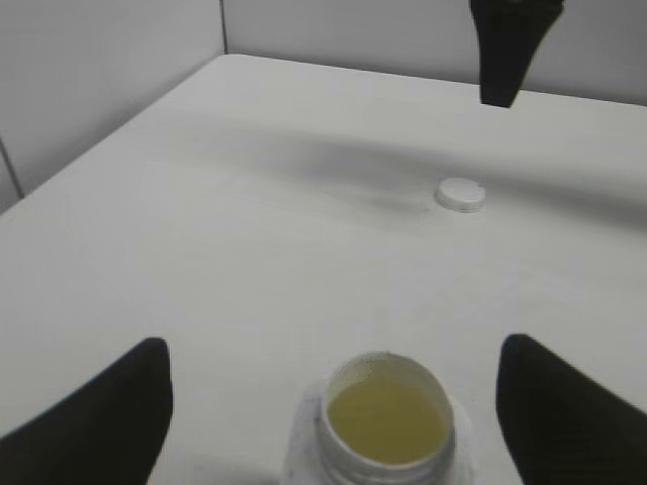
In the real world, how wide is the white cap? No need to be exact.
4 cm
